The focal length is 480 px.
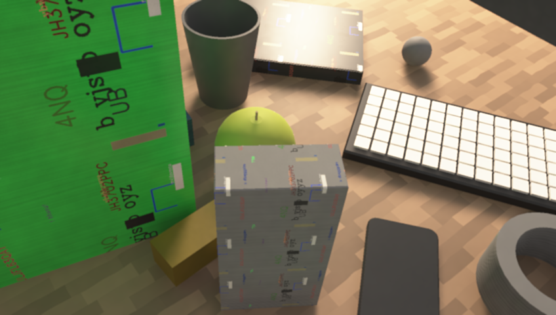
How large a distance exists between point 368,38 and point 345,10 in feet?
0.18

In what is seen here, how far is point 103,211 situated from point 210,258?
0.10 meters

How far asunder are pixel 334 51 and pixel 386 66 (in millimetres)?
79

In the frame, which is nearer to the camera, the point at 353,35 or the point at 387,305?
the point at 387,305

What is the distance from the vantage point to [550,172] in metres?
0.52

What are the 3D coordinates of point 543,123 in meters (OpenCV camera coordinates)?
(0.333, -0.042, 0.601)

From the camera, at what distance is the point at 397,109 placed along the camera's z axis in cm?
58.0

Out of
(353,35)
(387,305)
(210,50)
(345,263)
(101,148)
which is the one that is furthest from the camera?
(353,35)

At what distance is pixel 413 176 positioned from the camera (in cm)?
52.2

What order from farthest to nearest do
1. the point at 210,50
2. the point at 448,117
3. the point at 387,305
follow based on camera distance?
the point at 448,117 > the point at 210,50 > the point at 387,305

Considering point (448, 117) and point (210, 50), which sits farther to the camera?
point (448, 117)

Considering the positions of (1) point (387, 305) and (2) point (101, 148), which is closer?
(2) point (101, 148)

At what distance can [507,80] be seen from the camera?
0.66m

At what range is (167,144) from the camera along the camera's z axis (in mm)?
378

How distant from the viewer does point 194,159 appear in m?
0.53

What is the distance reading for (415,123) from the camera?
1.841 feet

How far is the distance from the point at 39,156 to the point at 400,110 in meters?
0.40

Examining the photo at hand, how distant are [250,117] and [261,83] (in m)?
0.17

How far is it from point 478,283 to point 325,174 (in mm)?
230

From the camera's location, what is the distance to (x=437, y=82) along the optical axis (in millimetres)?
644

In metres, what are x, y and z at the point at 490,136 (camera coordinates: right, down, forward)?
(0.248, -0.025, 0.557)

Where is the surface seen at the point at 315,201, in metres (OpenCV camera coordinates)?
(0.024, 0.028, 0.306)

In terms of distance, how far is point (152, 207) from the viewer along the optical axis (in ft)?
1.39
